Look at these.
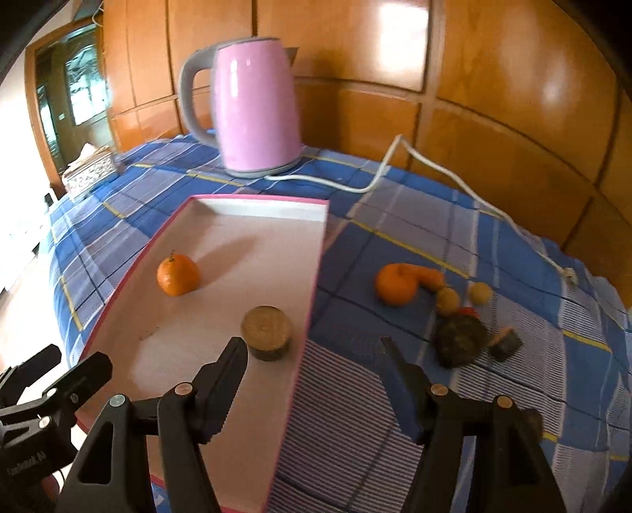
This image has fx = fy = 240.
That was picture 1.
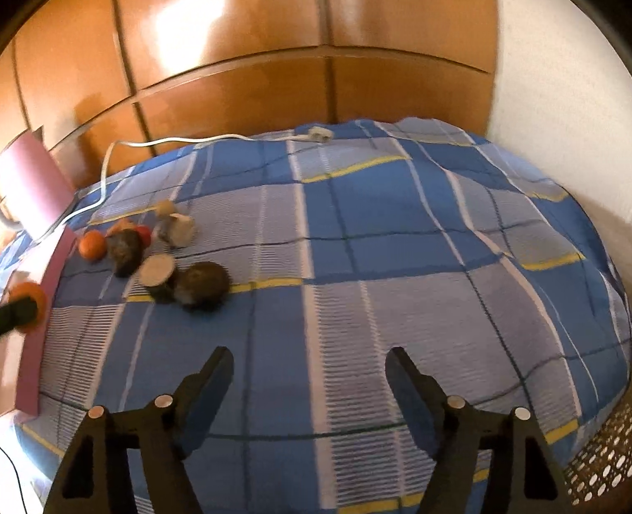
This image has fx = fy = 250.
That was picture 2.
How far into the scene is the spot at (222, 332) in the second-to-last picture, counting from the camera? 7.4 in
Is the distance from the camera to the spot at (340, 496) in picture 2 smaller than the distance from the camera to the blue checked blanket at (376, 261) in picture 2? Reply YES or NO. YES
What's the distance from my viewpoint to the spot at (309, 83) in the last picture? 15.6 in
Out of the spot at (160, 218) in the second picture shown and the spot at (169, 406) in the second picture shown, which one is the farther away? the spot at (160, 218) in the second picture shown
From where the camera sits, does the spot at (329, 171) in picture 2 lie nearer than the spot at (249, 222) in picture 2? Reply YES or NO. NO
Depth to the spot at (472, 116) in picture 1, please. 10.8 in
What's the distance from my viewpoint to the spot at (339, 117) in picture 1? 16.1 in
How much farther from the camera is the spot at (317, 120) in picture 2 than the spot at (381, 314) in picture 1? 9.7 in
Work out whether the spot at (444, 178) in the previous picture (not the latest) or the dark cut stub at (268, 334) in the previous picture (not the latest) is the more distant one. the spot at (444, 178) in the previous picture (not the latest)
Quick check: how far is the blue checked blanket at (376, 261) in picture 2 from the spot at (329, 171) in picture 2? 5.7 in
